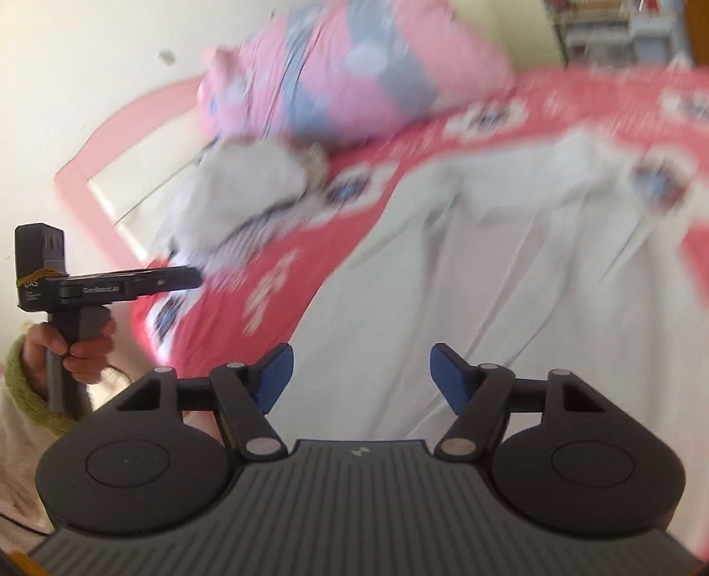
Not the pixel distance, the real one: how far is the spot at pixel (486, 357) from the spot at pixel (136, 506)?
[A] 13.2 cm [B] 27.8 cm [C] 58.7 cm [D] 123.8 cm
B

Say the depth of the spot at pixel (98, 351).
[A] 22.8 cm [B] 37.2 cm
A

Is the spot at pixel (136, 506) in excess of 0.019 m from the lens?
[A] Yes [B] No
A

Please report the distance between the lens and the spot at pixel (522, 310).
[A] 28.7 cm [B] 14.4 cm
A

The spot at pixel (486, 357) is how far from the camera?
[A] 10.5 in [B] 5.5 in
A

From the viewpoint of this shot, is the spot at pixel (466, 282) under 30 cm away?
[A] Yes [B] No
B

